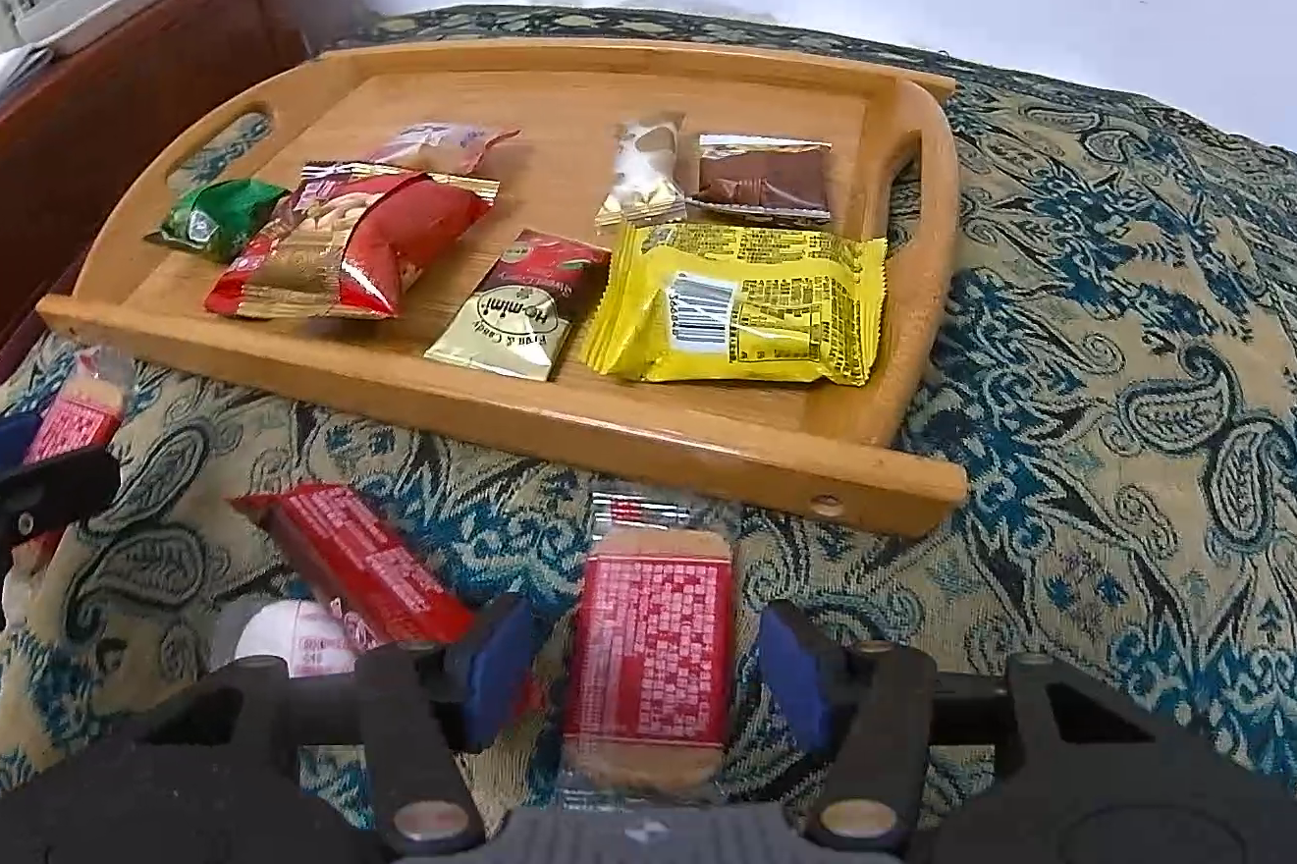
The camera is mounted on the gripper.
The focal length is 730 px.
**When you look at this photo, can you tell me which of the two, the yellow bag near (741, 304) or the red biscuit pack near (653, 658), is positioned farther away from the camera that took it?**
The yellow bag.

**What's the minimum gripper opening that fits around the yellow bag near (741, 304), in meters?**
0.082 m.

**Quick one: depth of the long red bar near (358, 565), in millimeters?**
166 mm.

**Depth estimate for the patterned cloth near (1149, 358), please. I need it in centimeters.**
22.1 cm.

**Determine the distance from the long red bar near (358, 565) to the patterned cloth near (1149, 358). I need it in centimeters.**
26.5 cm.

